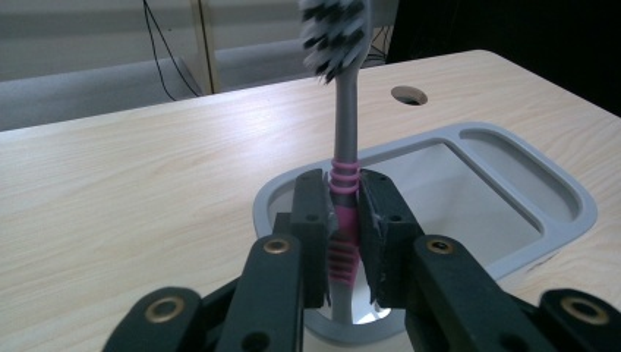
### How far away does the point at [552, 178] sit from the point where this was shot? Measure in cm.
15.8 cm.

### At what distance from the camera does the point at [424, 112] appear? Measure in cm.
39.9 cm.

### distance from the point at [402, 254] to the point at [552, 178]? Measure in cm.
12.9 cm.

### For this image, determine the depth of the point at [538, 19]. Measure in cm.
105.3 cm.

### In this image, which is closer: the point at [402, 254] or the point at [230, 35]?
The point at [402, 254].

